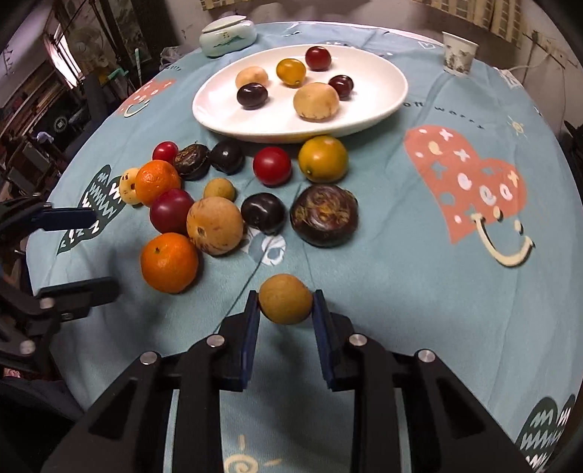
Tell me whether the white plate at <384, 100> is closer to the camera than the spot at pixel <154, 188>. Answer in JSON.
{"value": false}
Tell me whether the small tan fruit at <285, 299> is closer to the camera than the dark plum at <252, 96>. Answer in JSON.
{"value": true}
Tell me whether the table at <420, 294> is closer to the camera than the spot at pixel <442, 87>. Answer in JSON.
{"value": true}
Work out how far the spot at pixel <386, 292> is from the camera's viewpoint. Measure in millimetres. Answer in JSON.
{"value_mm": 137}
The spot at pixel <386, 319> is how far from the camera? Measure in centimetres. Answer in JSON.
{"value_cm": 13.0}
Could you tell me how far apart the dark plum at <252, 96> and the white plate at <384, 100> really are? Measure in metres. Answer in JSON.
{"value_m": 0.145}
